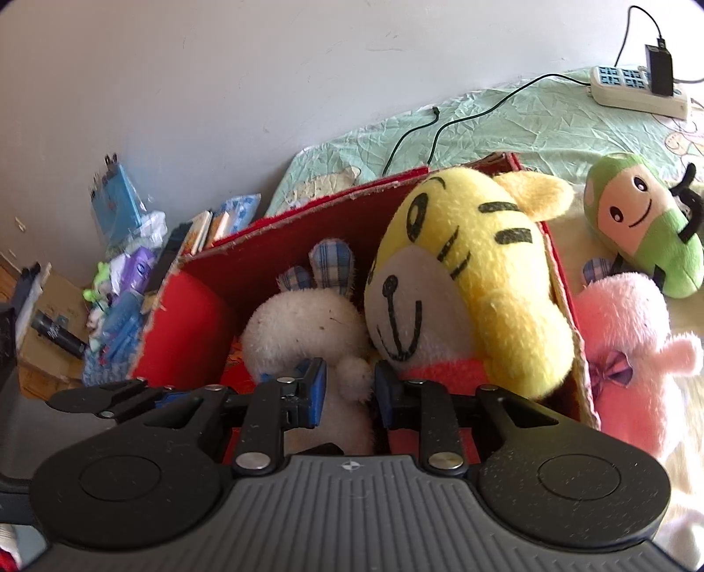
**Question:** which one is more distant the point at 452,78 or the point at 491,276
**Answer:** the point at 452,78

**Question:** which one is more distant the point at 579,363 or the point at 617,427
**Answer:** the point at 617,427

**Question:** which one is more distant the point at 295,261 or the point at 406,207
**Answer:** the point at 295,261

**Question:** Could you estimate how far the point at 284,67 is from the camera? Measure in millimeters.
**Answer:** 482 millimetres

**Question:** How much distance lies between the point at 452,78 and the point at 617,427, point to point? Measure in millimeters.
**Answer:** 548 millimetres

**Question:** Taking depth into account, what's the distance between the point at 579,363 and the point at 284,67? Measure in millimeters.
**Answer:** 603 millimetres

